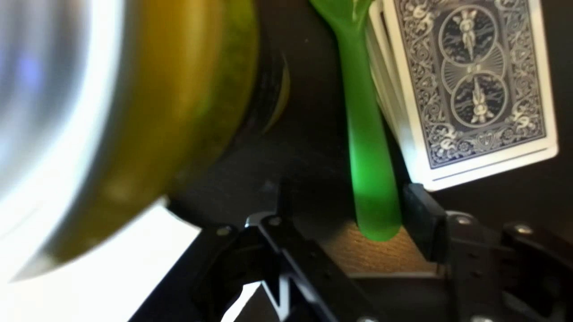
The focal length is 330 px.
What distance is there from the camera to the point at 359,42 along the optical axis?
0.148 meters

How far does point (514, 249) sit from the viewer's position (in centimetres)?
11.3

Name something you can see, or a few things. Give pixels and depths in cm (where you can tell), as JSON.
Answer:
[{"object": "blurred yellow can", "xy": [187, 103]}, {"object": "green spoon", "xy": [368, 134], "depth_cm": 15.2}]

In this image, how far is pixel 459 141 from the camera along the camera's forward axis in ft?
0.501

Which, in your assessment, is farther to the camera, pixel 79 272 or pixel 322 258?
pixel 79 272

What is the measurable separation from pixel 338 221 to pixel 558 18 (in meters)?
0.138

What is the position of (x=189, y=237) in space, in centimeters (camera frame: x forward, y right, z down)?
(17.5, -5.3, 4.0)

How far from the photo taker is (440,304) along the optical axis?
86mm

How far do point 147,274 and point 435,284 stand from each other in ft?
0.490

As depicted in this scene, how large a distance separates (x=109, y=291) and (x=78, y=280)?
0.059 feet

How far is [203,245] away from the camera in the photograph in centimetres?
10.8

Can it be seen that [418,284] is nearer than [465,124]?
Yes

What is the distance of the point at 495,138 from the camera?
152 mm

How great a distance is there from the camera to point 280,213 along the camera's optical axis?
13.3 cm

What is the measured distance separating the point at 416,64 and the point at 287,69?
2.31 inches

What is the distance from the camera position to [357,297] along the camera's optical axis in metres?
0.077

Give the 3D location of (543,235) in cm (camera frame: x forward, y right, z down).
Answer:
(11.2, 8.7, 2.5)

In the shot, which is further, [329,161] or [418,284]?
[329,161]
